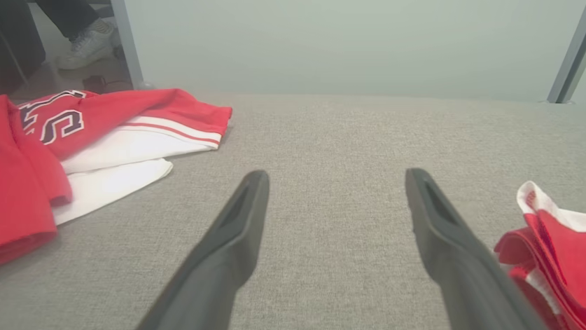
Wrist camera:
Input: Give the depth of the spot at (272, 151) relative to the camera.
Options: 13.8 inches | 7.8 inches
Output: 13.8 inches
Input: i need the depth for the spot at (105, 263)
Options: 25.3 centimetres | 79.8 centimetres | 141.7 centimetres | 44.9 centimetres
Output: 25.3 centimetres
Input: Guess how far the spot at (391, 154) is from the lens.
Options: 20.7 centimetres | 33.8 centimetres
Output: 33.8 centimetres
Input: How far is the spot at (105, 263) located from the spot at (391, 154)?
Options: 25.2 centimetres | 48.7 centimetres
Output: 25.2 centimetres
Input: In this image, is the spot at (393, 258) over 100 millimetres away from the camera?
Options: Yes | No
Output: Yes
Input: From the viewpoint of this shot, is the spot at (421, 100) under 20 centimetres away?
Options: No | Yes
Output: No
